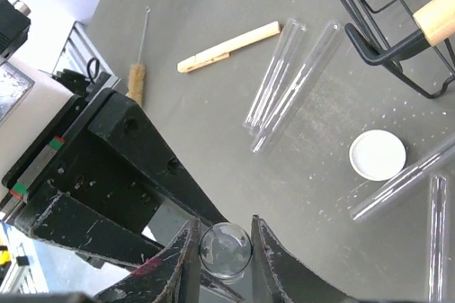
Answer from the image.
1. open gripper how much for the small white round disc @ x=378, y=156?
5.2 cm.
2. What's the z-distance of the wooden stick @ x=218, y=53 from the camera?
50.2 cm.
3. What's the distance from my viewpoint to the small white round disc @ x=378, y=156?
35.0 cm.
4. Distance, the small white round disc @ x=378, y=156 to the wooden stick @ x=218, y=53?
27.5 cm.
